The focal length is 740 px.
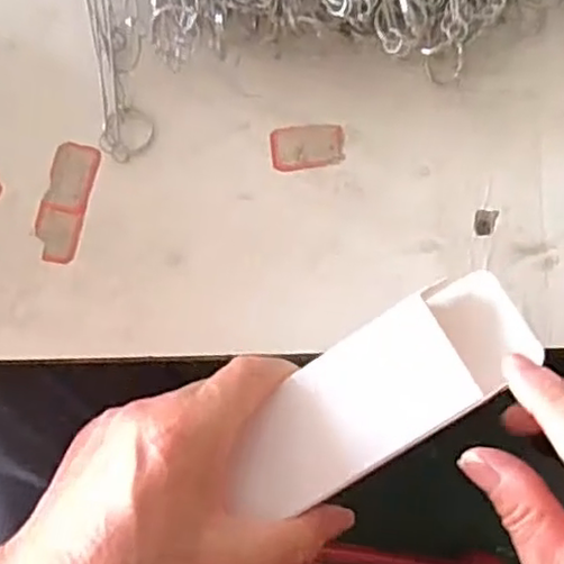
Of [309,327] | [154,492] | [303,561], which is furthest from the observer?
[309,327]

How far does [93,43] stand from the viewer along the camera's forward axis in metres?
0.396

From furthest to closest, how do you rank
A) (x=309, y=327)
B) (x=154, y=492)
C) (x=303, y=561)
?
(x=309, y=327) > (x=303, y=561) > (x=154, y=492)

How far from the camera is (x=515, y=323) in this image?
30.0cm

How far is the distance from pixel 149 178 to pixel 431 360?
17.8 centimetres

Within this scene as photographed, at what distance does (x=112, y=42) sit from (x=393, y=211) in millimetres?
168

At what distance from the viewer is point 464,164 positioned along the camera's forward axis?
36.4 cm

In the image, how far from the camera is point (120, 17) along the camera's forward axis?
0.394m

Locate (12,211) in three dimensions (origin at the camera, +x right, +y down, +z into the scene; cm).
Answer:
(-13.4, -3.4, 38.7)

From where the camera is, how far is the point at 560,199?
354mm

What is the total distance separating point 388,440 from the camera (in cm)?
28.7

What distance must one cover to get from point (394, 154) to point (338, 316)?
0.086 meters

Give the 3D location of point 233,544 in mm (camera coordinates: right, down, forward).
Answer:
(-18, 99, 274)

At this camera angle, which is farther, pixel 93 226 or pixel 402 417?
pixel 93 226

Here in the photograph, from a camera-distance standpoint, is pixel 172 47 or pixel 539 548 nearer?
pixel 539 548

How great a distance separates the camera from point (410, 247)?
359mm

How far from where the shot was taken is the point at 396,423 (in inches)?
11.33

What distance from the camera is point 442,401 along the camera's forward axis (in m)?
0.285

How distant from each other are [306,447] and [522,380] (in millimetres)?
90

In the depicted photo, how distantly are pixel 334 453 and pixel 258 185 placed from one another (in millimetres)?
149

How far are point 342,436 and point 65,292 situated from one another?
0.164 metres

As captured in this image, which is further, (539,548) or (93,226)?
(93,226)

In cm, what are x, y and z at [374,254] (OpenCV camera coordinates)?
(4.6, -1.3, 36.2)
